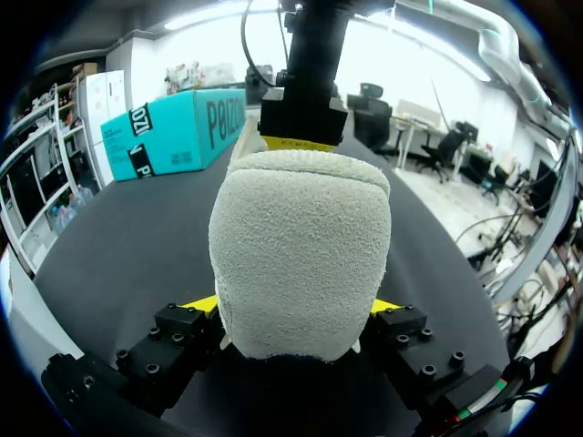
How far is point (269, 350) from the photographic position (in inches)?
2.53

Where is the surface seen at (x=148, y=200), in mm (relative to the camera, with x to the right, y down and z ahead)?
(-239, -38, 250)

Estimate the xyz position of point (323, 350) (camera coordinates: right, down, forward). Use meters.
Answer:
(0.012, 0.051, 0.064)

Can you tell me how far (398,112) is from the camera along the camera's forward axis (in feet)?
8.443

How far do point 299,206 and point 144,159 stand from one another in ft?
1.372

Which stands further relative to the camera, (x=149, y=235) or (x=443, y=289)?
(x=149, y=235)

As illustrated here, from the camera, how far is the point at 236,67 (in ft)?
6.298

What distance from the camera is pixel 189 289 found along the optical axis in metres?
0.138

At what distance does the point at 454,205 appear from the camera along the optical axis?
1.865 meters

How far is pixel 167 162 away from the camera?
311mm

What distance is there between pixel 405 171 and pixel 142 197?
312.2 centimetres

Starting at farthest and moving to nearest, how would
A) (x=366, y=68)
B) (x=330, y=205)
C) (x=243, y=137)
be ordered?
(x=366, y=68) > (x=243, y=137) > (x=330, y=205)

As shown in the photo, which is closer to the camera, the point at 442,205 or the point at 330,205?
the point at 330,205

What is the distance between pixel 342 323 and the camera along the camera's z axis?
61 mm

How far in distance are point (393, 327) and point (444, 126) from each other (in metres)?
4.476

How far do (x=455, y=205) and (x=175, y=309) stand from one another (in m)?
2.846

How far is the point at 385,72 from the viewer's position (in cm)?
215.7

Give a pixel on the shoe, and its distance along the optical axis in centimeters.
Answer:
(301,265), 5.7 centimeters
